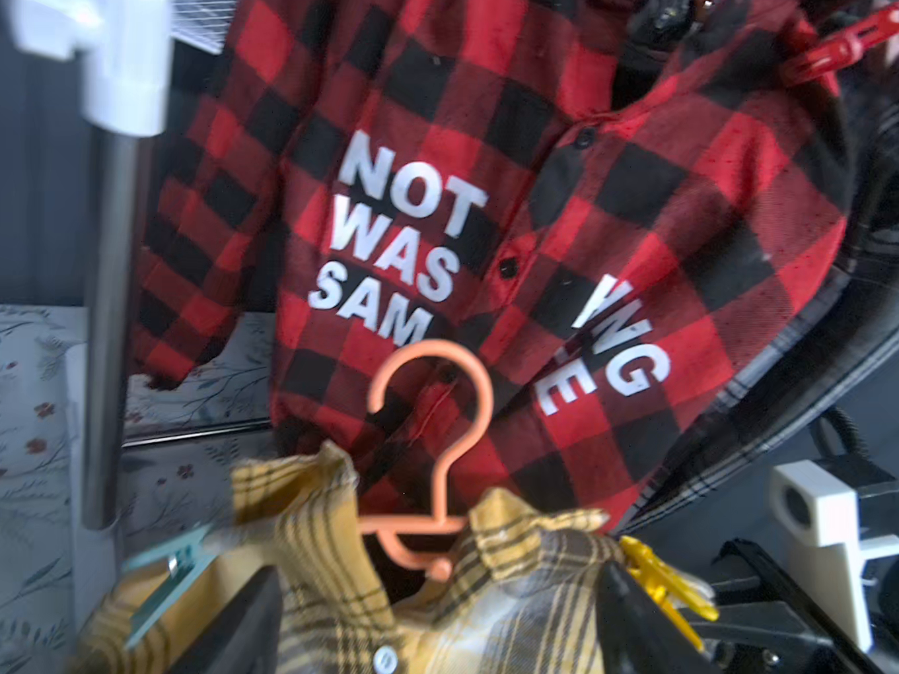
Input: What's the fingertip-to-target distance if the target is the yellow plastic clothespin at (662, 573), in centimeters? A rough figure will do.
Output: approx. 19 cm
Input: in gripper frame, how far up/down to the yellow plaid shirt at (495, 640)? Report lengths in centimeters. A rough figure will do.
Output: 14 cm down
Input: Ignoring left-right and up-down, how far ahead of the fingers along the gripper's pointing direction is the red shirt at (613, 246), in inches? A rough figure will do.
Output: approx. 7 in
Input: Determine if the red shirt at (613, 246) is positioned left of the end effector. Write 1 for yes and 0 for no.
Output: 0
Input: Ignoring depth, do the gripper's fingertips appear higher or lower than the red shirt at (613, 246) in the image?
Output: lower
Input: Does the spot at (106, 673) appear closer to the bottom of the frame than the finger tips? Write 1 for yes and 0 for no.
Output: 1
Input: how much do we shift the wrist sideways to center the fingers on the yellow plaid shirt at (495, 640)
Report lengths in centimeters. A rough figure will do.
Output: 3 cm right
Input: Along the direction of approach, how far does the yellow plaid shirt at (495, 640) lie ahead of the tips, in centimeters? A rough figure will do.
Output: approx. 7 cm
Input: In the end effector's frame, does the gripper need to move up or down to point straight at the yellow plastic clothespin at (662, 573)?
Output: down
